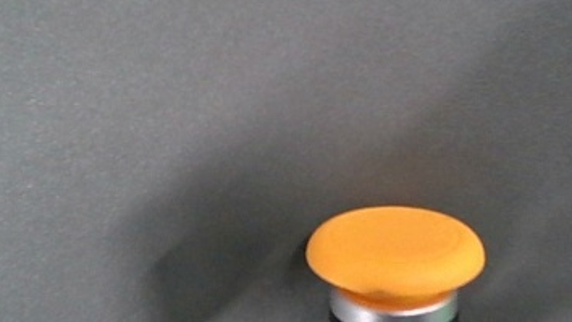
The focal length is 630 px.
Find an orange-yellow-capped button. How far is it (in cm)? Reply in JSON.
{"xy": [393, 256], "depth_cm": 12.9}
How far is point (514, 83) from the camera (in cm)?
14.4
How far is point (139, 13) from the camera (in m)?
0.138
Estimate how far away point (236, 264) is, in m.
0.154
